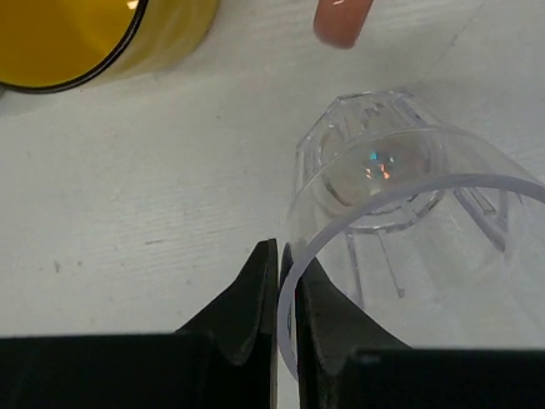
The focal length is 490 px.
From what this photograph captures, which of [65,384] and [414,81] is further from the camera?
[414,81]

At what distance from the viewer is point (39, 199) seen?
27.4 centimetres

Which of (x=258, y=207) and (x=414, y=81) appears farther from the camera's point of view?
(x=258, y=207)

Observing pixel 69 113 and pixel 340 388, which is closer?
pixel 340 388

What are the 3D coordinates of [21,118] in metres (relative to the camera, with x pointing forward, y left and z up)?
(0.260, 0.132, 0.046)

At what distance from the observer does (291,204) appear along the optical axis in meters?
0.23

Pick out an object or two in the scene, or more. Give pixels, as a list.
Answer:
- clear glass (430,227)

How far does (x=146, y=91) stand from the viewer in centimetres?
24.3

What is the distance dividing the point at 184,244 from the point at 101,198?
5.1cm

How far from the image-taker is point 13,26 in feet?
0.62

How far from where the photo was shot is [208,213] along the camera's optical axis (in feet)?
0.85

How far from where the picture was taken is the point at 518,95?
0.21 metres

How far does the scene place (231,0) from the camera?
0.22 metres

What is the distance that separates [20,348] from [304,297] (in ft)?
0.22

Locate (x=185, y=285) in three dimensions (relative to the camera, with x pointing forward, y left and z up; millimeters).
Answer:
(274, 47, -44)

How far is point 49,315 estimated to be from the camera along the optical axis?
0.30 meters

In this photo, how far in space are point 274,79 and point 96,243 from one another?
13.5cm

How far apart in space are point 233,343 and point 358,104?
0.17 meters
